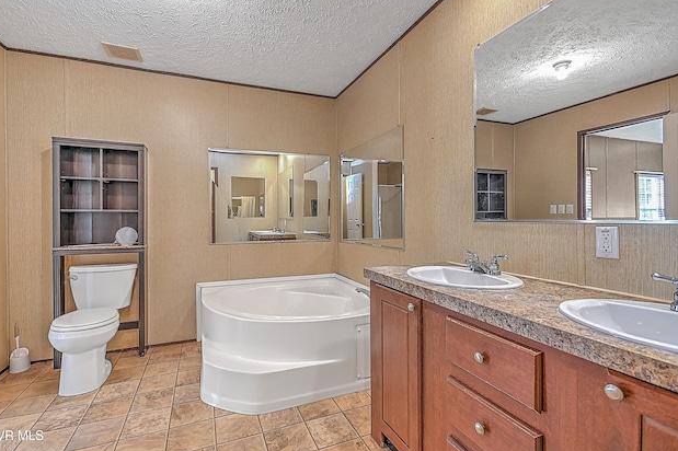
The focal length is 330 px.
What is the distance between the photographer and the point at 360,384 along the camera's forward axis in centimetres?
239

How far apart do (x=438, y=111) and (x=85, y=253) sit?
2.95 metres

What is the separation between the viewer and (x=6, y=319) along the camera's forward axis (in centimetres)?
268

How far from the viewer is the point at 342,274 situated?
12.0 ft

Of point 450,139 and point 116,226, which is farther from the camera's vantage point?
point 116,226

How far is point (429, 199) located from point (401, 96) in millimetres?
885

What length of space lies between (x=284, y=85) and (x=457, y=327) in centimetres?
304

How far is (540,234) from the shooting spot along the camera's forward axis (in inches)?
61.3

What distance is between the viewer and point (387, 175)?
9.17 feet

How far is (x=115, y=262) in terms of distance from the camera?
2.99m

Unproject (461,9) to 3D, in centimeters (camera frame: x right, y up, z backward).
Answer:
(71, 126, -193)

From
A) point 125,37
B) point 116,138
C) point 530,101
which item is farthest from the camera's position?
point 116,138

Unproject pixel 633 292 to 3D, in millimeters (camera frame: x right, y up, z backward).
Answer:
(1067, -244, -1215)

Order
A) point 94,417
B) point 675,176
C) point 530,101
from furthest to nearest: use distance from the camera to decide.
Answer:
point 94,417 → point 530,101 → point 675,176

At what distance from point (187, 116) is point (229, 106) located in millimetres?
412

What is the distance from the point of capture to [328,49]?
8.89ft

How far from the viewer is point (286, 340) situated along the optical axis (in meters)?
2.26

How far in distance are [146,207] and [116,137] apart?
0.67 meters

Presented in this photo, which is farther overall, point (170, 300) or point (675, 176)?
point (170, 300)

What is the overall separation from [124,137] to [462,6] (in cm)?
292

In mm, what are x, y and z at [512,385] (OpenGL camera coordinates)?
(516, -478, -999)

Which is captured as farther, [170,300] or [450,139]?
[170,300]

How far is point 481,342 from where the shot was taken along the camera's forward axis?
3.64 feet
